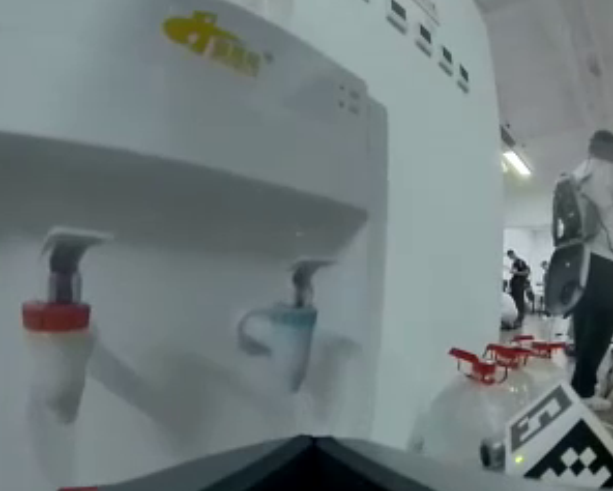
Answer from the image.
farther object (the surface at (328, 228) | the surface at (295, 108))	surface at (328, 228)
the surface at (230, 295) or the surface at (280, 1) in front	surface at (230, 295)
the surface at (346, 409) camera depth (cm)	21.9
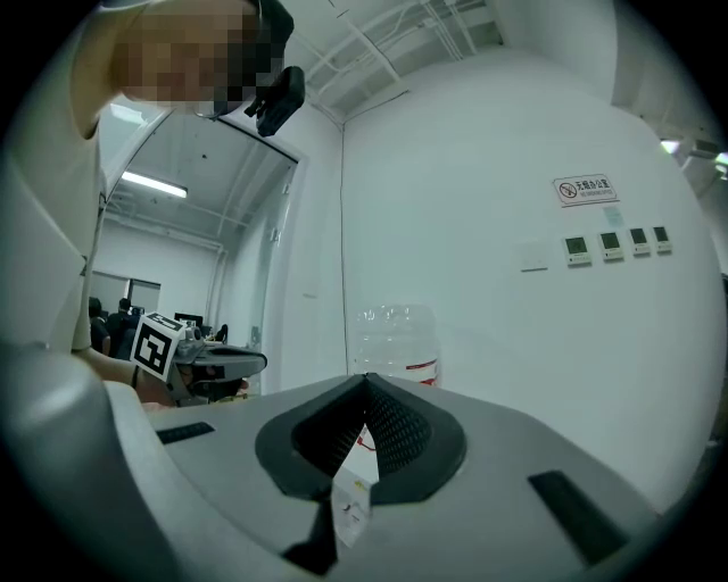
farther object (the surface at (342, 373) | the surface at (307, 343))	surface at (307, 343)
the surface at (398, 223) or the surface at (422, 283) in front	surface at (422, 283)
the surface at (441, 164) camera depth (cm)	64.5
